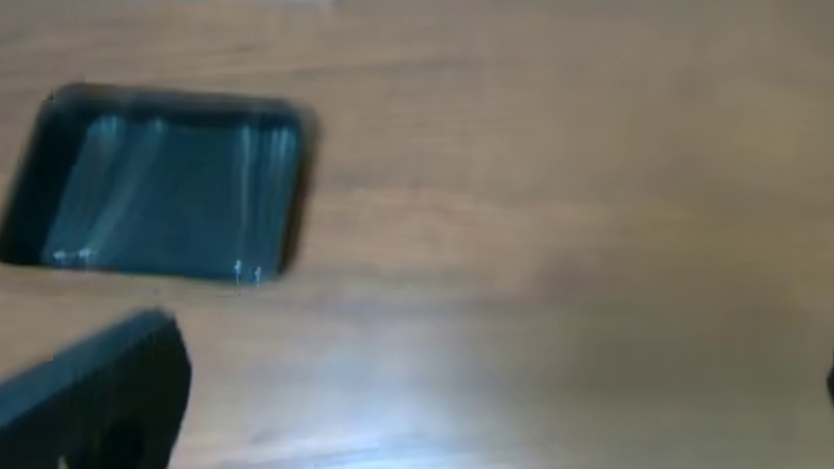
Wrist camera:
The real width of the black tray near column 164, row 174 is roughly 0.185 m.
